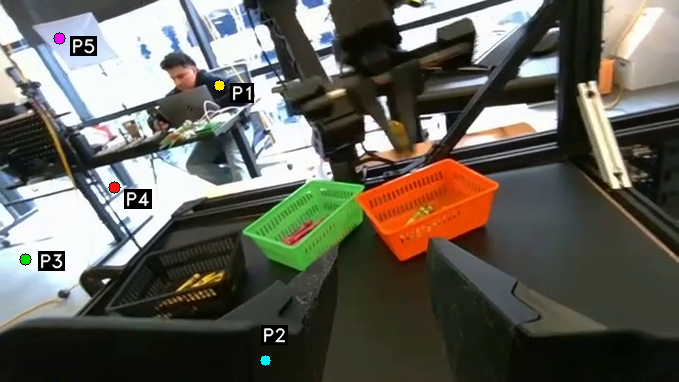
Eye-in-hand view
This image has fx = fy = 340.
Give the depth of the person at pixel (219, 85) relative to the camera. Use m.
2.26 meters
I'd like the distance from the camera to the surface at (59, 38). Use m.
2.80 meters
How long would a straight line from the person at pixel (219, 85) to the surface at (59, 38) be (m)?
1.71 meters
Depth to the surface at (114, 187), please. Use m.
3.35 meters
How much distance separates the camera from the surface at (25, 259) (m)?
2.92 meters
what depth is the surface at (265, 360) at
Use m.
0.04 meters
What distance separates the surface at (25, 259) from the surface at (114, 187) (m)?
0.90 meters
